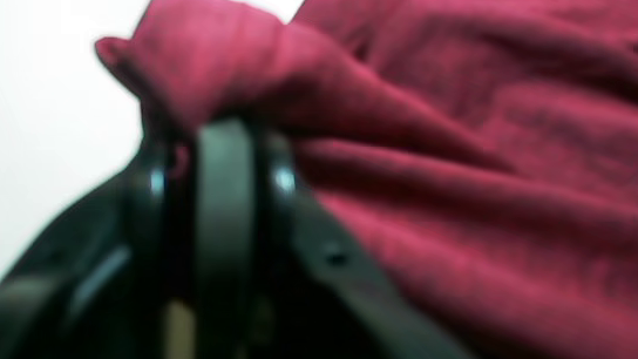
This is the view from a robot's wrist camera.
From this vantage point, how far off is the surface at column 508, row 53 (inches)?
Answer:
10.0 in
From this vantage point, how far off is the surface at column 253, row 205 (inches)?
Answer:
4.1 in
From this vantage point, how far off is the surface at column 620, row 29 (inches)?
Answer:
10.6 in
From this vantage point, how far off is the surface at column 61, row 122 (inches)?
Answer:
8.7 in
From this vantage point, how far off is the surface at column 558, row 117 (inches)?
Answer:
9.6 in
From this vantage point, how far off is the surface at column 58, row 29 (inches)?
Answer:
9.2 in
